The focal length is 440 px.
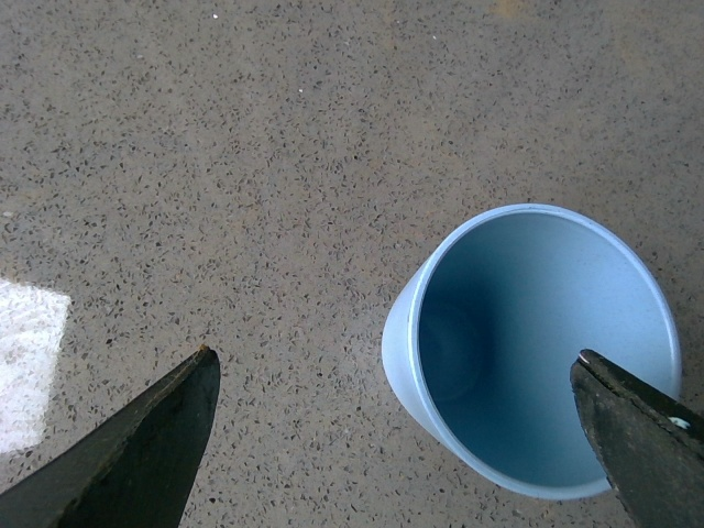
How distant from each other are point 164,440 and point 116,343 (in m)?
0.15

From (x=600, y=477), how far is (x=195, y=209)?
0.20 metres

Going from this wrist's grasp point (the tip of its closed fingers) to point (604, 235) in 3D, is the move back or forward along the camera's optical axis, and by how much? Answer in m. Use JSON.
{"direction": "forward", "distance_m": 0.025}

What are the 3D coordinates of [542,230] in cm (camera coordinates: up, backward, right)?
(1.2, -13.3, 5.8)

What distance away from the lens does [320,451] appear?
0.20 metres

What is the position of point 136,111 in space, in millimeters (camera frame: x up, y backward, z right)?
(85, -234, -115)

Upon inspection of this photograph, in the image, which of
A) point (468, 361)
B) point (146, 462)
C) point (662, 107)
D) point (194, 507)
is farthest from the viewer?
point (662, 107)

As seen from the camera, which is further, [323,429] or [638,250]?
[638,250]

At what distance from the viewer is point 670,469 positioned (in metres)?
0.07

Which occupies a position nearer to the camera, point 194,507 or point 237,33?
point 194,507

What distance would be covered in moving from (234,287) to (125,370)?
62 mm

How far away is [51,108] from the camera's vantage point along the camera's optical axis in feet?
0.75

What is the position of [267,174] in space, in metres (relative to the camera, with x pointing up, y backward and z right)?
(0.051, -0.232, -0.044)

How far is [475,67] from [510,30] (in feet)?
0.13

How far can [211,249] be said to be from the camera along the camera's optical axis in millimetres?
219

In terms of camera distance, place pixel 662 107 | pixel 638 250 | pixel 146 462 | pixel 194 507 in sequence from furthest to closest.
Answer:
pixel 662 107, pixel 638 250, pixel 194 507, pixel 146 462

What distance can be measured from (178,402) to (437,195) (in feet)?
0.62

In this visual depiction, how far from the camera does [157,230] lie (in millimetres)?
219

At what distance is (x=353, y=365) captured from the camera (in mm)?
213

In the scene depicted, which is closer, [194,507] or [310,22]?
[194,507]

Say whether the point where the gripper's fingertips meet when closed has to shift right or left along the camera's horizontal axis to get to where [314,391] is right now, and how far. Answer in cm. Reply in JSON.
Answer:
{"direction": "left", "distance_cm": 2.7}

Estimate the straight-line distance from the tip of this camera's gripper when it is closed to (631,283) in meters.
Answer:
0.08

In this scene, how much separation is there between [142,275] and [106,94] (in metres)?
0.10

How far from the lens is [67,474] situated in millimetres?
63

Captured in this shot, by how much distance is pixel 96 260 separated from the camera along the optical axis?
212 mm

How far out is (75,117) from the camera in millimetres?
229

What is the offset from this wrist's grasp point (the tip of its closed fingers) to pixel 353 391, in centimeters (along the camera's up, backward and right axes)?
(-3.6, -10.8, -0.8)
